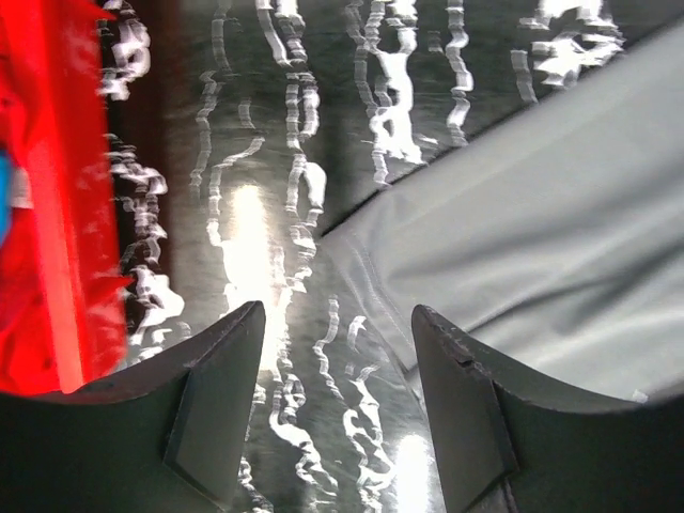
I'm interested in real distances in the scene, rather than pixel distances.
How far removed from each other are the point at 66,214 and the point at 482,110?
224 millimetres

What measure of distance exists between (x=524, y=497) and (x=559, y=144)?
0.781 feet

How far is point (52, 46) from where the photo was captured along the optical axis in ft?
0.551

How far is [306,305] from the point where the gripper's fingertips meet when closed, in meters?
0.135

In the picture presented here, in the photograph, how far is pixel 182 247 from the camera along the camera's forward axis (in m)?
0.268

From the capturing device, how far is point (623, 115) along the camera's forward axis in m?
0.247

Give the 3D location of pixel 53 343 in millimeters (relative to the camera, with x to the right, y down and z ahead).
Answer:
(-135, 39, 193)

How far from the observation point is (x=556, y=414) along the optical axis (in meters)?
0.053

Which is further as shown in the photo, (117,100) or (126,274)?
(126,274)

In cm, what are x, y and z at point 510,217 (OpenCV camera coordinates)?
(10.6, -2.7, 26.5)

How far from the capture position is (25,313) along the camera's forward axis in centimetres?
20.1

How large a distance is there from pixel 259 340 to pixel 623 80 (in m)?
0.255

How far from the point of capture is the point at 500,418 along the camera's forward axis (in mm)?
71

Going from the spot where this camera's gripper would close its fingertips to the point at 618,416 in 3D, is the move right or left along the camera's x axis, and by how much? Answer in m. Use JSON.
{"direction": "right", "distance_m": 0.030}

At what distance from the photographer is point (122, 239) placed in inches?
10.48

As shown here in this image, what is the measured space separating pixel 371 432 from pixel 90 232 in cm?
23.3

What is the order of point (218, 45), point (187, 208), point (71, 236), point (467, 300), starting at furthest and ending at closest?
point (467, 300) > point (187, 208) > point (218, 45) > point (71, 236)

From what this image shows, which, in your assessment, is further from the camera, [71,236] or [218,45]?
[218,45]

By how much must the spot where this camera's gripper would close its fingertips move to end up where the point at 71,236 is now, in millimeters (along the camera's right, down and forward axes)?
(-118, -30, 32)

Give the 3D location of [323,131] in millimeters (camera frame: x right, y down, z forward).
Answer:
(-12, -77, 248)

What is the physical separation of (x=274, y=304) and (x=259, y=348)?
0.143m

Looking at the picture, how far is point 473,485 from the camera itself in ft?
0.272

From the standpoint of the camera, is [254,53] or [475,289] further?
[475,289]

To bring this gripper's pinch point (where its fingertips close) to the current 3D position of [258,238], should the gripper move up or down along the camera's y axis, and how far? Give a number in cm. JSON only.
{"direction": "up", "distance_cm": 3.3}

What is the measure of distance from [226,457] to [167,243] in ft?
0.649

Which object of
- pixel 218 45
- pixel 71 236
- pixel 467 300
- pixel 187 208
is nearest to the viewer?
pixel 71 236

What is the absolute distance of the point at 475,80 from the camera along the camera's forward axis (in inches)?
9.47
